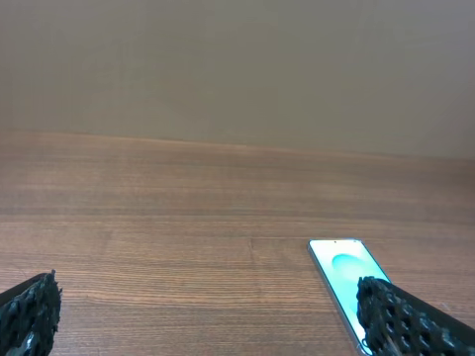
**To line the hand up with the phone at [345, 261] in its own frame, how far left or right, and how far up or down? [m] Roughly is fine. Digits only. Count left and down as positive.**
-0.15, 0.17

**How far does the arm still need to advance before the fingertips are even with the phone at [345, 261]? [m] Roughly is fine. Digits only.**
0.21

